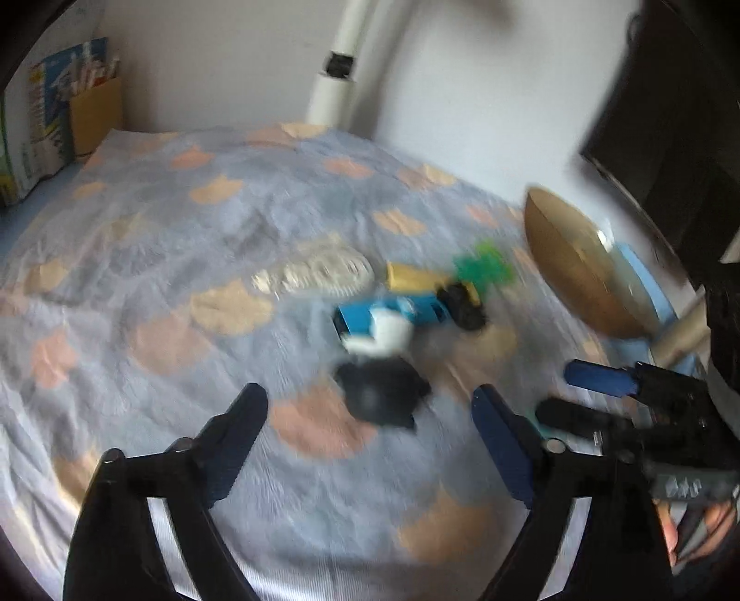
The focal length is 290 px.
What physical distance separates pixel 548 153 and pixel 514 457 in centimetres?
50.3

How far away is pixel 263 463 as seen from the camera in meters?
0.12

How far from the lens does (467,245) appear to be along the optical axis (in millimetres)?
289

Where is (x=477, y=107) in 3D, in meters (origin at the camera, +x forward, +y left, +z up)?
(0.319, -0.163, 0.298)

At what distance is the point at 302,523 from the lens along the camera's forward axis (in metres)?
0.10

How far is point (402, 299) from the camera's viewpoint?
0.19 metres

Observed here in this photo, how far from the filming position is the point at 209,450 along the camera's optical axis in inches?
2.51

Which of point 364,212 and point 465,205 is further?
point 465,205

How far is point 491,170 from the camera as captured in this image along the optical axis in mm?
401

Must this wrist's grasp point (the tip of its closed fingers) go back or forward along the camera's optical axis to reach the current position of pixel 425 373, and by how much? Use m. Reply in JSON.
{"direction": "forward", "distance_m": 0.044}

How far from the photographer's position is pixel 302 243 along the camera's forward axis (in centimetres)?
21.9

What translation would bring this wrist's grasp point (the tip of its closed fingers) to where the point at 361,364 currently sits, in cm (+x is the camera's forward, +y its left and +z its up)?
(0.9, 0.2, 0.7)

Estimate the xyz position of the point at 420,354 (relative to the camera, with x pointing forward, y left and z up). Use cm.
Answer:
(18.3, -3.5, -3.0)

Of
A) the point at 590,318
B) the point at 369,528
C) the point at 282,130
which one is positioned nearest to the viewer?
the point at 369,528

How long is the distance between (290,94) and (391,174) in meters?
0.19

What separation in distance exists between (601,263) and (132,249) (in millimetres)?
625

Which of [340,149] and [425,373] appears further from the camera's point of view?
[340,149]

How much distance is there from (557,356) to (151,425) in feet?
1.02

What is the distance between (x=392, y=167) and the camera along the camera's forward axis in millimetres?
320

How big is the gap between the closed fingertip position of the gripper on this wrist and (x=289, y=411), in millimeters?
44

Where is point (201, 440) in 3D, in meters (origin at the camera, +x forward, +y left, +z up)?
(0.066, 0.048, -0.039)

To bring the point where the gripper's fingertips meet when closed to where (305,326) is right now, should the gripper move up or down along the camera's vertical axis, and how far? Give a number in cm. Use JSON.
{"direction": "up", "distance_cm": 2.4}

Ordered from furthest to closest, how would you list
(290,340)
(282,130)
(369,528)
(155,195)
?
(282,130), (155,195), (290,340), (369,528)

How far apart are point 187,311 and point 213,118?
13.87 inches

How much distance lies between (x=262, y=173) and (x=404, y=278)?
176 millimetres

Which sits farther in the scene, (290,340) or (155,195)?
(155,195)

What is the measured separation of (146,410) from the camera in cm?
10.9
